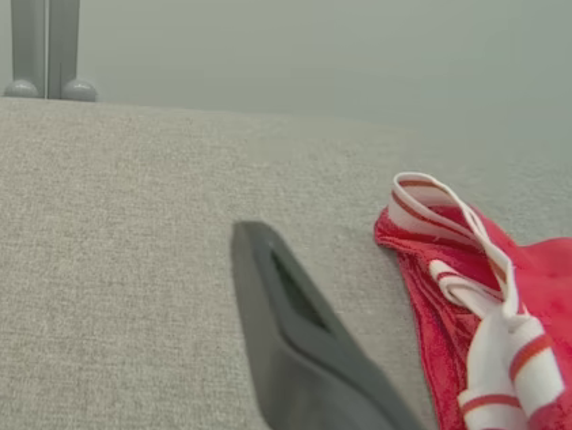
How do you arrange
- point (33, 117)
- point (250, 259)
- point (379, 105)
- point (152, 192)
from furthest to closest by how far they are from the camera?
point (379, 105)
point (33, 117)
point (152, 192)
point (250, 259)

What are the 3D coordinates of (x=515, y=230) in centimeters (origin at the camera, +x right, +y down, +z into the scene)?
(10.7, 0.7, 37.5)

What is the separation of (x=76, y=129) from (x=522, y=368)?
0.262 m

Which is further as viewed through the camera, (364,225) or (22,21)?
(22,21)

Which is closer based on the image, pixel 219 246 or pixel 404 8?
pixel 219 246

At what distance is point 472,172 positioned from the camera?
425 millimetres

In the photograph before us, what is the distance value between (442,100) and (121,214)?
0.579 meters

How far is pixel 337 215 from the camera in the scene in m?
0.346

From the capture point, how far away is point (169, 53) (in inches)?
28.33

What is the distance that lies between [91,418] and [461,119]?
27.23 inches

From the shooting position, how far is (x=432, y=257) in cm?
29.3

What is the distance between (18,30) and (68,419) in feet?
1.858

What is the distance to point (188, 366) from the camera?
0.782ft

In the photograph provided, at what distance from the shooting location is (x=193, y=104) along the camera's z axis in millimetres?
756

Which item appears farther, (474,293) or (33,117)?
(33,117)

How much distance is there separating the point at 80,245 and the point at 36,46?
0.479m

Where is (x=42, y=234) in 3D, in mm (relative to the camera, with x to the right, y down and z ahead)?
(-103, 9, 277)

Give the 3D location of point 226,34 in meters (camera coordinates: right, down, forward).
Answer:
(-0.061, -0.190, 0.720)

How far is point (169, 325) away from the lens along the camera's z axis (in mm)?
253

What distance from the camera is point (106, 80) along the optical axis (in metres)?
0.722

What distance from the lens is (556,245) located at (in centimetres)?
32.1

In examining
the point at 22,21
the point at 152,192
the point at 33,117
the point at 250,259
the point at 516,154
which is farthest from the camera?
the point at 22,21

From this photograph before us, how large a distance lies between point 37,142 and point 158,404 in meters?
0.186
